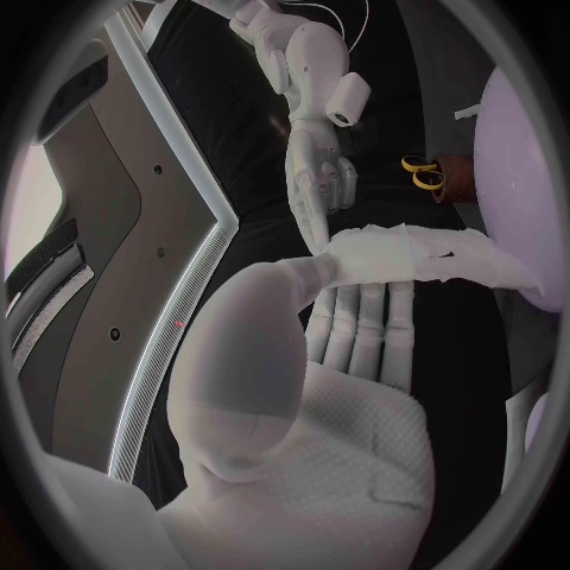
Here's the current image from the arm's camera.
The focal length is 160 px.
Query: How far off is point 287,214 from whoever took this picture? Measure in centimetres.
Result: 123.8 centimetres
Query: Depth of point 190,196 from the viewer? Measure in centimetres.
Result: 119.0 centimetres
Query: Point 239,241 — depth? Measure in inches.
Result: 57.9 inches
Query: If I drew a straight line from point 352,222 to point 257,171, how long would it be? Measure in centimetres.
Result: 85.6 centimetres
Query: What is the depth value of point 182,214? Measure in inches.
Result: 45.3 inches
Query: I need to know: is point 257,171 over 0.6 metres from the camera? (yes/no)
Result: yes
